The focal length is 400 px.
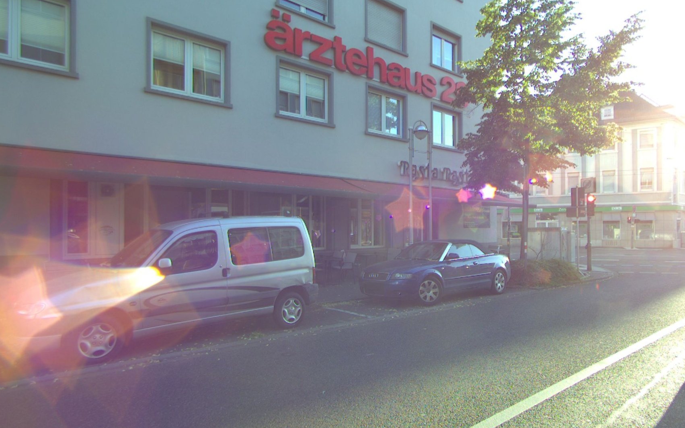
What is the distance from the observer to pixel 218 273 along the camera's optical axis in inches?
220

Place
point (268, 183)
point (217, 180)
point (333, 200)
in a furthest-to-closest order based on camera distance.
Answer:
1. point (333, 200)
2. point (268, 183)
3. point (217, 180)

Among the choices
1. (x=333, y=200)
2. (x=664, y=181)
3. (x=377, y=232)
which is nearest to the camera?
(x=333, y=200)

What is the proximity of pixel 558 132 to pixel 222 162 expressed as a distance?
9426mm

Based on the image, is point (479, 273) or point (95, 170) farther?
point (479, 273)

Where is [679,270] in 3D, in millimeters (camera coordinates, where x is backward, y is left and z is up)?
(-14189, -12337, -1977)

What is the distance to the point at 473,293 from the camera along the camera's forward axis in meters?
9.54

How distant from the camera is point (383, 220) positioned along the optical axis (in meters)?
14.1

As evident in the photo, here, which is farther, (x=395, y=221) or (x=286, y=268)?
(x=395, y=221)

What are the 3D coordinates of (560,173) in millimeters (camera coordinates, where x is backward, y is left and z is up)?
(-39079, -21744, 3894)

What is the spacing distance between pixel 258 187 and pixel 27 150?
14.2 feet

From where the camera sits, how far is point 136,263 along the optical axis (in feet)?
16.3

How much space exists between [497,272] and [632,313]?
322cm

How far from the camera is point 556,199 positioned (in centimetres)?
3914

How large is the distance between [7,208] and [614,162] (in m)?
43.6

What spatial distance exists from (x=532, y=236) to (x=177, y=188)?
12.0 m

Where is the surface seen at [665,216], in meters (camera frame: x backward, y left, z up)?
(-34.95, -28.99, -0.18)

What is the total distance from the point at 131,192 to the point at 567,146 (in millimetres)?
13991

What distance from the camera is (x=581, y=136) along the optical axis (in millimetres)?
10756

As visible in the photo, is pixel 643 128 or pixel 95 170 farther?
pixel 643 128

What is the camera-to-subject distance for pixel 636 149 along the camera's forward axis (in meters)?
36.2

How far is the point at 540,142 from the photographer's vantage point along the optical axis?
12658 millimetres

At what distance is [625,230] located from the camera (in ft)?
119
